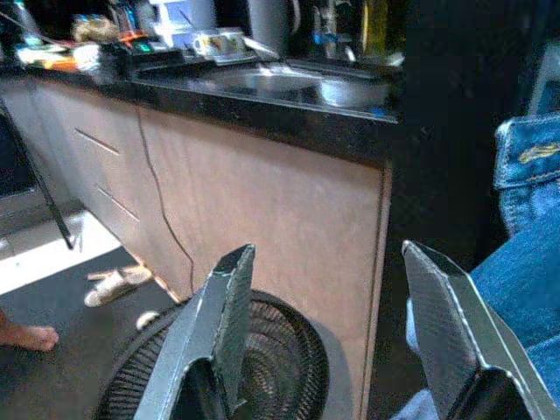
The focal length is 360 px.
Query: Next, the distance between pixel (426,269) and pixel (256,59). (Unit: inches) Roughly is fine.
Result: The distance separating pixel (426,269) and pixel (256,59) is roughly 41 inches.
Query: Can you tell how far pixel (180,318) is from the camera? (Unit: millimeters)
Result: In this image, the depth of pixel (180,318) is roughly 77 millimeters.
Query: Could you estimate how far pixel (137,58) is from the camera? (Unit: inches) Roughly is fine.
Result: Seen from the camera, pixel (137,58) lies at a depth of 33 inches.
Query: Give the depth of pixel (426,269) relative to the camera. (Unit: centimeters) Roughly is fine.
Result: The camera is separated from pixel (426,269) by 9 centimeters.
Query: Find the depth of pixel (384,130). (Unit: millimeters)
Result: The distance between the lens and pixel (384,130) is 332 millimeters.
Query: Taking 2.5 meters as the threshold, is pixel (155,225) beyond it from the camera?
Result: No
